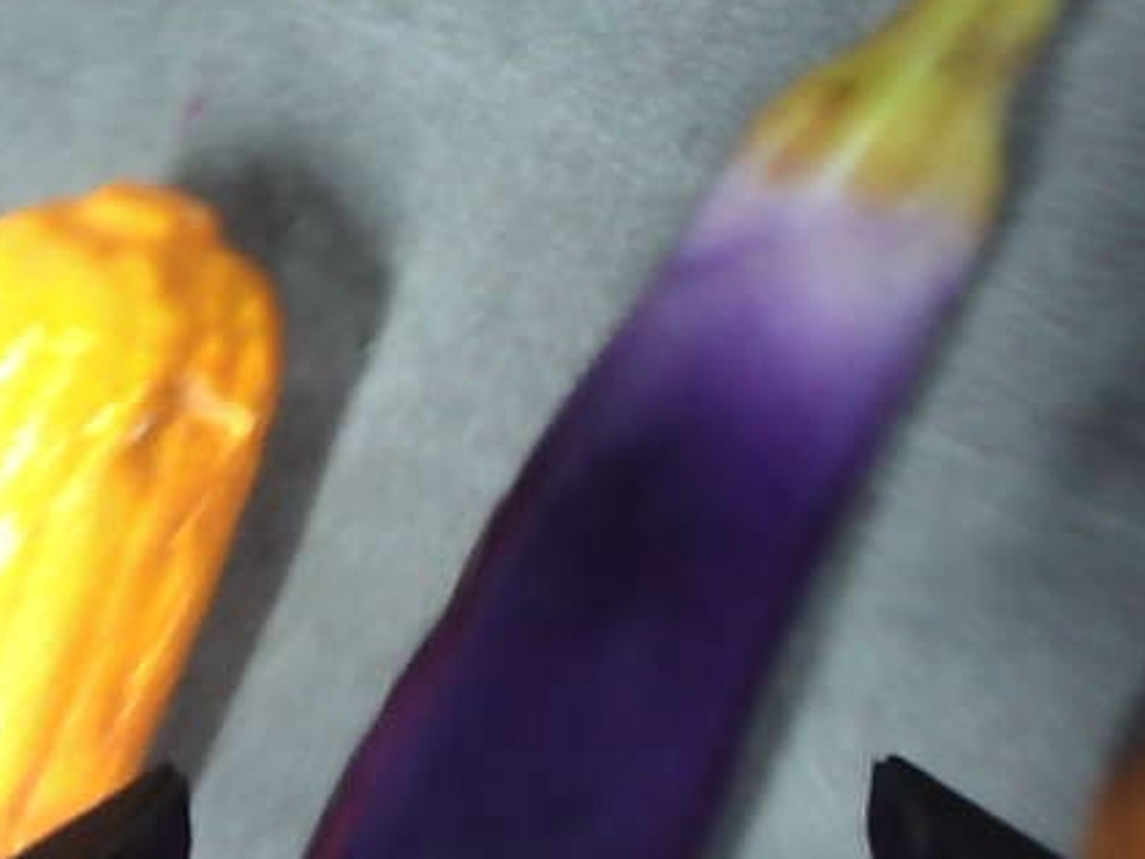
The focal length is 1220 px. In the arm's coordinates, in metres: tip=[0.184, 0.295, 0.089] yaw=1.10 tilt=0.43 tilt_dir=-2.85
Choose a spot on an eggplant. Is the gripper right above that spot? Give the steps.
Eggplant: at (520, 816)
Spot straight below the gripper: (614, 724)
Error right in the picture ~ -0.010 m
Error up in the picture ~ -0.011 m
Picture right, in the arm's axes = (cos(yaw), sin(yaw)) = (cos(1.10), sin(1.10)) = (0.454, 0.891)
Picture up, in the arm's axes = (-sin(yaw), cos(yaw)) = (-0.891, 0.454)
Move = error right * picture right + error up * picture up = -0.010 * (0.454, 0.891) + (-0.011) * (-0.891, 0.454) = (0.005, -0.014) m
Target = tip + move = (0.184, 0.295) + (0.005, -0.014) = (0.189, 0.281) m
Distance to move = sqrt(0.005**2 + (-0.014)**2) = 0.015 m
Lined up (within 0.02 m)? 0.015 < 0.02, so yes
